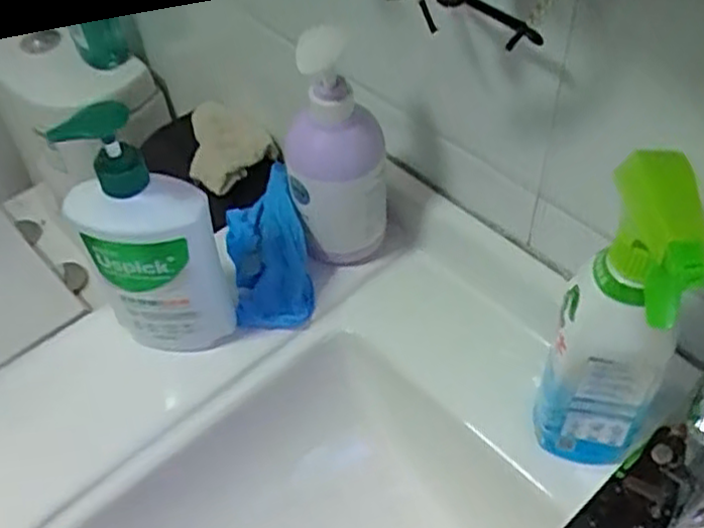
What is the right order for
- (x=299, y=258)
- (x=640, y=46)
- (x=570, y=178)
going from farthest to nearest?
(x=299, y=258) > (x=570, y=178) > (x=640, y=46)

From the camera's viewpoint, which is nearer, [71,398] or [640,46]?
[640,46]

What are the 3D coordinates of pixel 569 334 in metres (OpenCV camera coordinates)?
(0.125, 0.040, 0.429)

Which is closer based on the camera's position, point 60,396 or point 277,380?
point 277,380

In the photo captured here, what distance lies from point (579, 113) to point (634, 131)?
0.051 m

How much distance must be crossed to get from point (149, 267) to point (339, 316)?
0.173 metres

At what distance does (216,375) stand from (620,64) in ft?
1.204

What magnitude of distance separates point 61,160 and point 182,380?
594mm

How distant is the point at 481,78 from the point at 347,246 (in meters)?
0.177

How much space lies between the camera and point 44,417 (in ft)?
2.088

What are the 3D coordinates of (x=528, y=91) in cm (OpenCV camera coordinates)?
(11.8, -11.5, 49.7)

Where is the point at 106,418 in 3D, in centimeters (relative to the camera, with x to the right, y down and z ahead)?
(-20.3, 12.8, 61.7)

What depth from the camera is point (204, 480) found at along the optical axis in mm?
540

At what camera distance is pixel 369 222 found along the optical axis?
2.007 ft

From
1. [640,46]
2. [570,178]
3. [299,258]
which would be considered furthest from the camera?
[299,258]

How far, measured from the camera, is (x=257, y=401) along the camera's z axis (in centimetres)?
55.5

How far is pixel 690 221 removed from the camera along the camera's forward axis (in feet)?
1.130

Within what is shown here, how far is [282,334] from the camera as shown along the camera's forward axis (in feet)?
1.952

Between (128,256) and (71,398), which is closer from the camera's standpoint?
(128,256)

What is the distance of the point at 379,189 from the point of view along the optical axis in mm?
593

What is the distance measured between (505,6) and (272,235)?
0.852 ft

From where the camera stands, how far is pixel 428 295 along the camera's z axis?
626 mm

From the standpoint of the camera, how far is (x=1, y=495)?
635 millimetres
